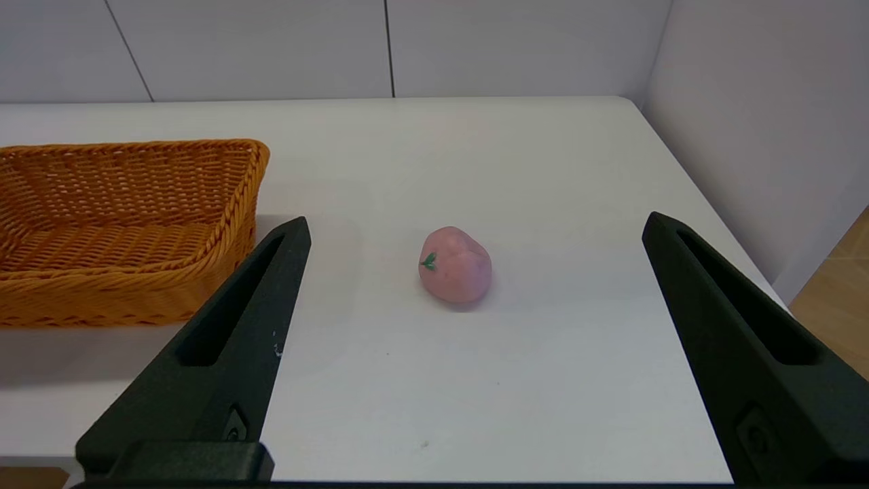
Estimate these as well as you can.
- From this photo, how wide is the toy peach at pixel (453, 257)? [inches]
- 2.2 inches
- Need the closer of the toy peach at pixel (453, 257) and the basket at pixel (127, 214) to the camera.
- the toy peach
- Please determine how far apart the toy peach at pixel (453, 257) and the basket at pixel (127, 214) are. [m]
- 0.330 metres
